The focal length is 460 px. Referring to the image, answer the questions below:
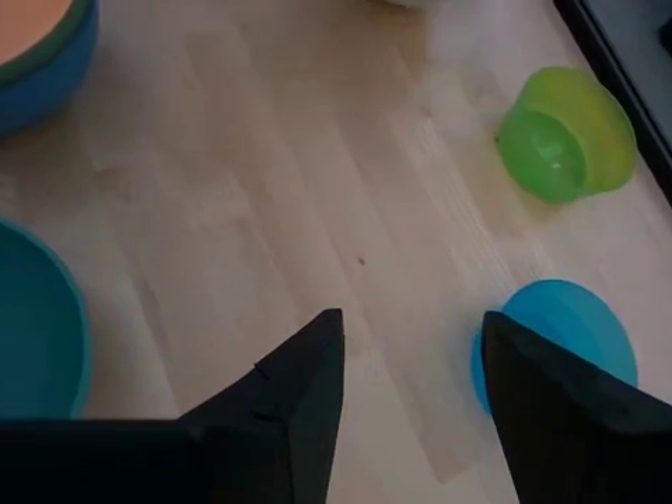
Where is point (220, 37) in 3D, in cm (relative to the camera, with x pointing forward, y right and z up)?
(35.8, -9.0, 16.7)

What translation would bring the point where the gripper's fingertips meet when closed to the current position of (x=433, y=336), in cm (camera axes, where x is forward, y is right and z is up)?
(22.1, 5.4, -4.3)

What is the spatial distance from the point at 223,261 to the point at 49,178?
119 millimetres

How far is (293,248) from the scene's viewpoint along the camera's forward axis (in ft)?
1.058

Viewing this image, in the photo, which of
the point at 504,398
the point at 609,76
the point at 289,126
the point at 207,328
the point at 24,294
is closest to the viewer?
the point at 504,398

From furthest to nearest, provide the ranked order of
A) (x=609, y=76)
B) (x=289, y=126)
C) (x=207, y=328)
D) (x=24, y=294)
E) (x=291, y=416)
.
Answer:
(x=609, y=76)
(x=289, y=126)
(x=207, y=328)
(x=24, y=294)
(x=291, y=416)

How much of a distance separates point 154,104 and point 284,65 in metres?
0.105

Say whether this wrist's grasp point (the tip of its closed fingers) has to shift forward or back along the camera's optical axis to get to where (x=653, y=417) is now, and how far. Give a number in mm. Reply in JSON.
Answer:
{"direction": "back", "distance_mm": 52}

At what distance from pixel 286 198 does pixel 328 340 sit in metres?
0.255

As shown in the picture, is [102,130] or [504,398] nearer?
[504,398]

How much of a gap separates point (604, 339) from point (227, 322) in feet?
0.875

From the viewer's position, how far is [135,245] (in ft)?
0.975

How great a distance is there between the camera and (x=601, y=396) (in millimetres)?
62

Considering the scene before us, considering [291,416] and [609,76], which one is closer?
[291,416]

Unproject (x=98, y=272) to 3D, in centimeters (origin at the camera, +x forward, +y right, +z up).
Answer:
(28.7, -14.6, -1.3)

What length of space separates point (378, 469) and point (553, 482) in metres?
0.247

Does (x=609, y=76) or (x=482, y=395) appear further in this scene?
(x=609, y=76)

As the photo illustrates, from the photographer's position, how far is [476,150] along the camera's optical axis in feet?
1.280

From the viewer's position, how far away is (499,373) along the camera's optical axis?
3.52 inches

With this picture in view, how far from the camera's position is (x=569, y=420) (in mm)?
64

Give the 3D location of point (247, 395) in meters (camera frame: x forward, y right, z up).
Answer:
(0.066, -0.013, -0.021)

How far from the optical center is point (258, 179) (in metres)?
0.331

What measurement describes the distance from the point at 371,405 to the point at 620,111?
338 millimetres

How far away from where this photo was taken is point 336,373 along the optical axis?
8.9 cm

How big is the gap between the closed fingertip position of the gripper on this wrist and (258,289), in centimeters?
21.1

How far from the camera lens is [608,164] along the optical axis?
386 mm

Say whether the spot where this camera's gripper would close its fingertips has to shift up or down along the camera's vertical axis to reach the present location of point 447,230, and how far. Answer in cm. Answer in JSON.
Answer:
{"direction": "up", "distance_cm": 3.6}
